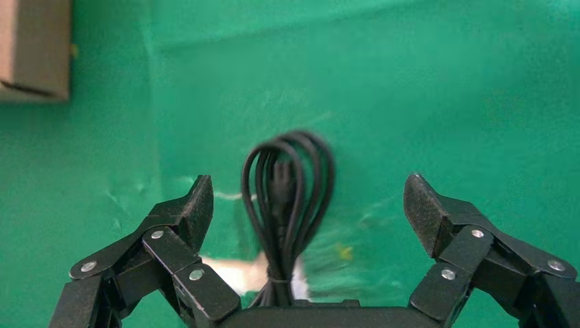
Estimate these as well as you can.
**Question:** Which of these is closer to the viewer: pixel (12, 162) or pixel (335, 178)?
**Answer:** Pixel (335, 178)

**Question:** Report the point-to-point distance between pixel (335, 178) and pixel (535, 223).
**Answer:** Approx. 150 mm

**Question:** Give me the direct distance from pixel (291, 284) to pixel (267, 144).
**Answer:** Approx. 117 mm

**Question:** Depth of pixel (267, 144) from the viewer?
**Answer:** Approx. 244 mm

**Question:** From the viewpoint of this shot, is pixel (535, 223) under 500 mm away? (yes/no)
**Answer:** Yes

